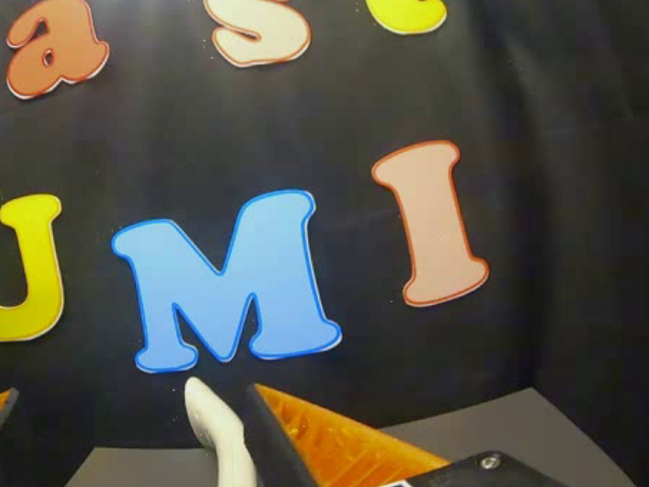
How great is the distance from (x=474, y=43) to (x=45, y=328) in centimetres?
101.2

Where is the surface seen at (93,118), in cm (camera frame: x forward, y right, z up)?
(73.9, -40.4, 26.0)

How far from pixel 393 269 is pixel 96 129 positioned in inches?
23.38

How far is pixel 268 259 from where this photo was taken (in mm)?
773

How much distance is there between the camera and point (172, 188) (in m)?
0.758

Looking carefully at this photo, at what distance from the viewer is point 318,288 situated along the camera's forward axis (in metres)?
0.781

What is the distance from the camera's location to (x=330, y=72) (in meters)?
0.793

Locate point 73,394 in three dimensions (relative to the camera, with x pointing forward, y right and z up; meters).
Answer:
(0.728, -0.423, -0.332)

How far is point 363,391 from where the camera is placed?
0.792m

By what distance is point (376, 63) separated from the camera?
2.633ft

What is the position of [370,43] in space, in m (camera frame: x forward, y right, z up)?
(0.803, 0.112, 0.407)

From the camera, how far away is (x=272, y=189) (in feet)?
2.549

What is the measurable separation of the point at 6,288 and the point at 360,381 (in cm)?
66.5

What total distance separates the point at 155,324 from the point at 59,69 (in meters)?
0.585

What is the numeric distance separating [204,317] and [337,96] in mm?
488

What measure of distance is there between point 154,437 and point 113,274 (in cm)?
35.8

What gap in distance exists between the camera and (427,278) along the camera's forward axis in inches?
31.50

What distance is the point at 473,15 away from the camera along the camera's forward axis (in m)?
0.814
